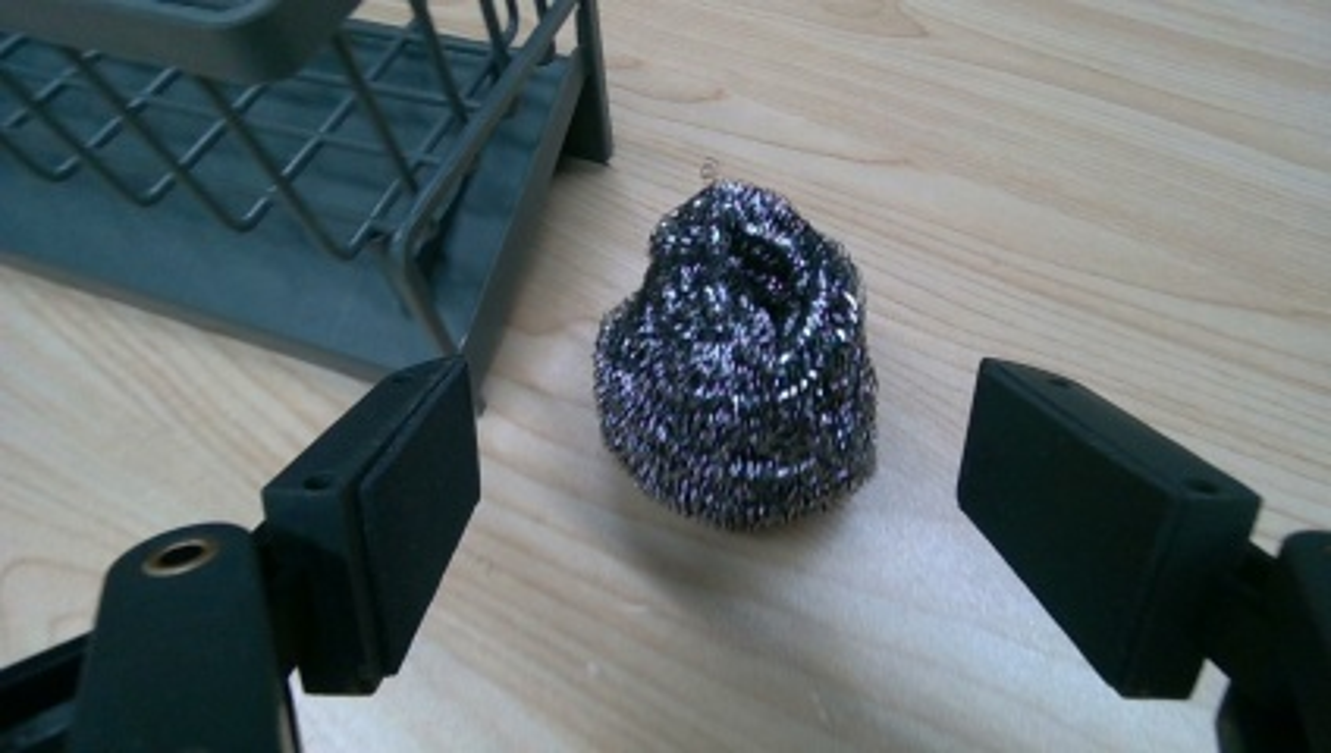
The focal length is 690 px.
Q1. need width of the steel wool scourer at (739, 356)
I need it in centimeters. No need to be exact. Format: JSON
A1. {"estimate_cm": 5}

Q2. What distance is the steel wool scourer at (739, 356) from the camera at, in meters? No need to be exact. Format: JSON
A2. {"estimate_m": 0.13}

